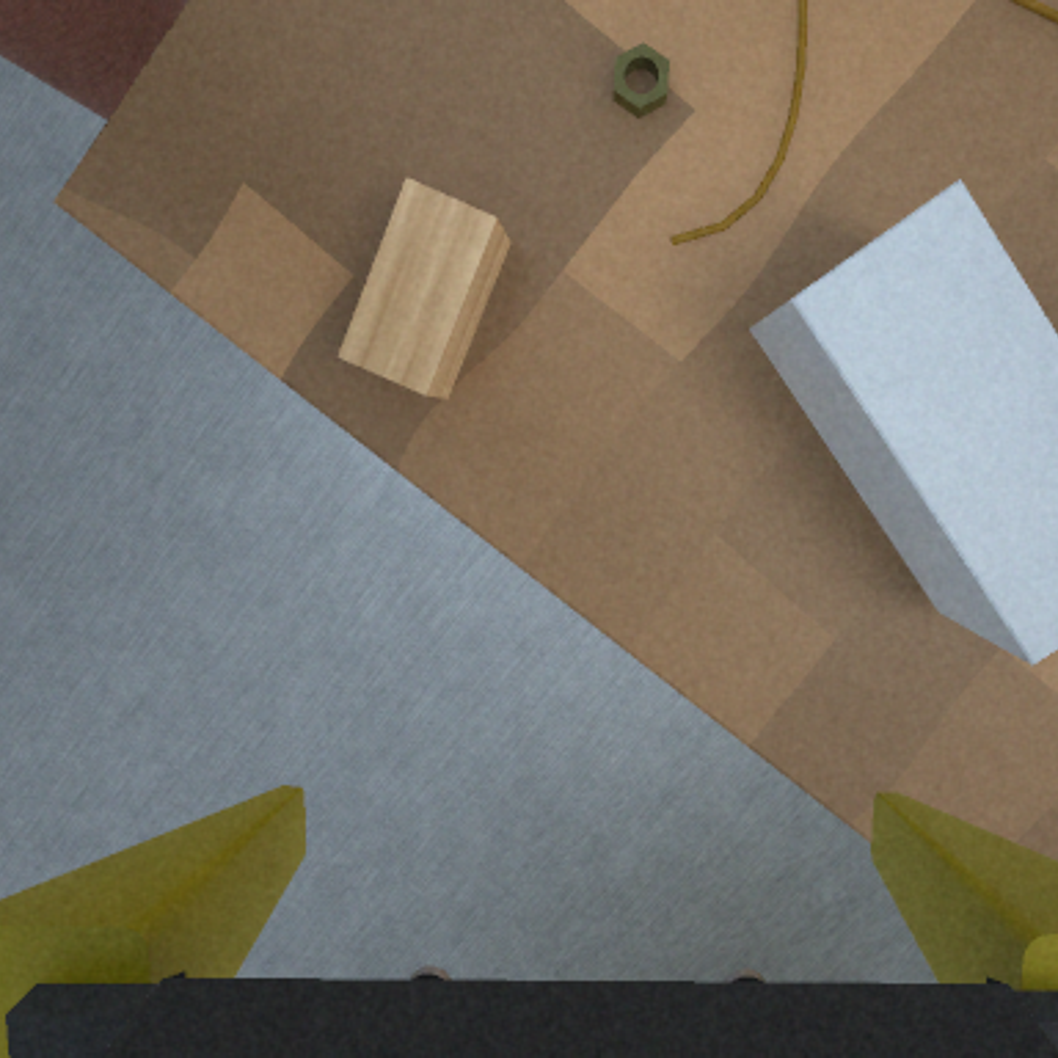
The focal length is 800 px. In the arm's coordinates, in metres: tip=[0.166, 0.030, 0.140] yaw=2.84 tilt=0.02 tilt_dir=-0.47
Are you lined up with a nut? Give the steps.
Nut: at (640, 61)
Going straight down, the gripper lands at: (601, 600)
Gap right in the picture ≈ 0.012 m
Gap up in the picture ≈ 0.200 m
Picture right, in the arm's axes = (cos(yaw), sin(yaw)) = (cos(2.84), sin(2.84)) = (-0.955, 0.297)
Picture up, in the arm's axes = (-sin(yaw), cos(yaw)) = (-0.297, -0.955)
Move = gap right * picture right + gap up * picture up = 0.012 * (-0.955, 0.297) + 0.200 * (-0.297, -0.955) = (-0.071, -0.187) m
Target = tip + move = (0.166, 0.030) + (-0.071, -0.187) = (0.095, -0.157) m
Distance to move = sqrt((-0.071)^2 + (-0.187)^2) = 0.200 m
Lined up (within 0.02 m)? 0.200 >= 0.02, so no
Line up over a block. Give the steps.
Block: at (425, 290)
Going straight down, the gripper lands at: (601, 600)
Gap right in the picture ≈ -0.061 m
Gap up in the picture ≈ 0.114 m
Picture right, in the arm's axes = (cos(yaw), sin(yaw)) = (cos(2.84), sin(2.84)) = (-0.955, 0.297)
Picture up, in the arm's axes = (-sin(yaw), cos(yaw)) = (-0.297, -0.955)
Move = gap right * picture right + gap up * picture up = -0.061 * (-0.955, 0.297) + 0.114 * (-0.297, -0.955) = (0.024, -0.127) m
Target = tip + move = (0.166, 0.030) + (0.024, -0.127) = (0.190, -0.097) m
Distance to move = sqrt(0.024^2 + (-0.127)^2) = 0.129 m
Lined up to begin with (within 0.02 m)? 0.129 >= 0.02, so no
